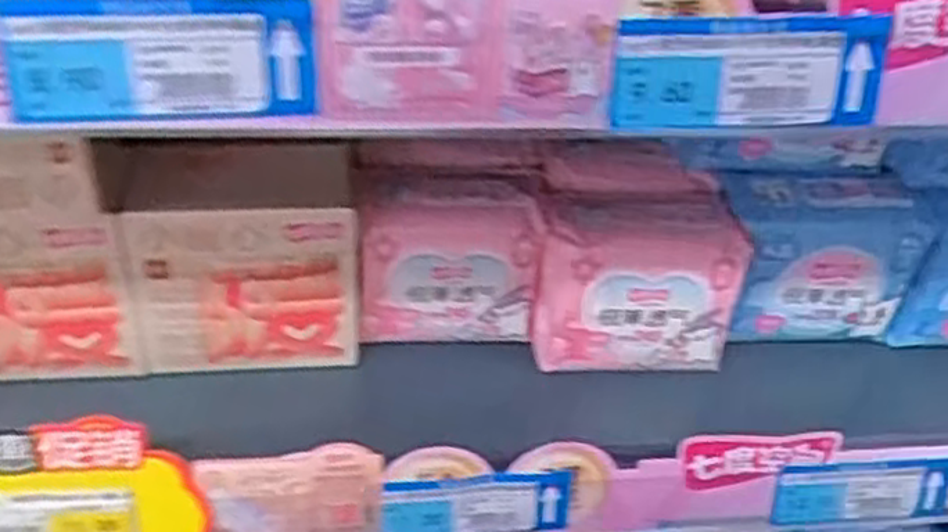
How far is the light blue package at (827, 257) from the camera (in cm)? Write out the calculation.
Endpoints: (734, 212), (933, 212)
Actual span: about 11.3 cm
Span in the image = 933 - 734 = 199 px
Focal length: about 980 px
Distance = focal length * actual span / span in the image = 980 * 11.3 / 199 = 55.6 cm
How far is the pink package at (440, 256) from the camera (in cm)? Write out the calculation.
Endpoints: (360, 253), (540, 253)
Actual span: about 9.8 cm
Span in the image = 540 - 360 = 180 px
Distance = focal length * actual span / span in the image = 980 * 9.8 / 180 = 53.4 cm
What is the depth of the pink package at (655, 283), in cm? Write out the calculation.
Endpoints: (537, 283), (743, 283)
Actual span: about 11.3 cm
Span in the image = 743 - 537 = 206 px
Distance = focal length * actual span / span in the image = 980 * 11.3 / 206 = 53.8 cm
